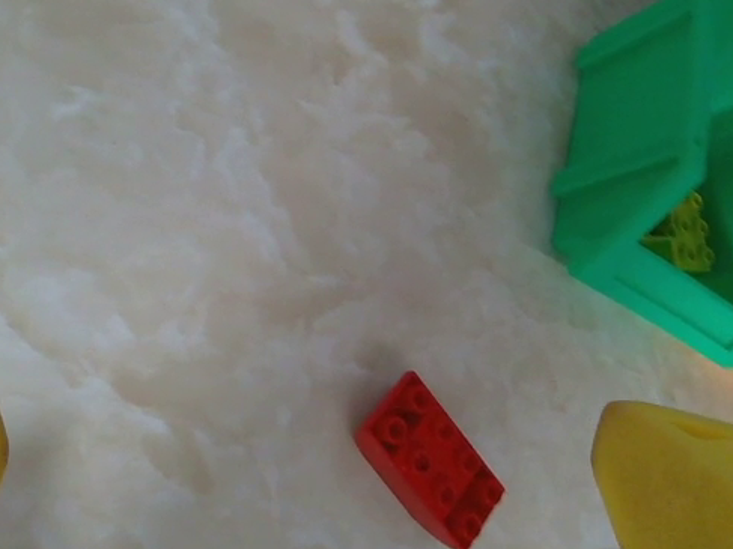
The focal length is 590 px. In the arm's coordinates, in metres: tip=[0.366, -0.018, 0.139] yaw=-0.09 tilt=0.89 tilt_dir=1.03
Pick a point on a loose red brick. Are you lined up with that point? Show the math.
Loose red brick: pixel (429, 459)
Where the gripper would land, going straight down: (124, 416)
Error right in the image ≈ 0.109 m
Error up in the image ≈ -0.015 m
Image right, in the arm's axes = (cos(yaw), sin(yaw)) = (cos(-0.09), sin(-0.09)) = (0.996, -0.090)
Image up, in the arm's axes = (-sin(yaw), cos(yaw)) = (0.090, 0.996)
Move = error right × image right + error up × image up = 0.109 × (0.996, -0.090) + (-0.015) × (0.090, 0.996) = (0.107, -0.025) m
Target = tip + move = (0.366, -0.018) + (0.107, -0.025) = (0.473, -0.043) m
Distance to move = √(0.107² + (-0.025)²) = 0.110 m
Lined up (within 0.02 m)? 0.110 ≥ 0.02, so no
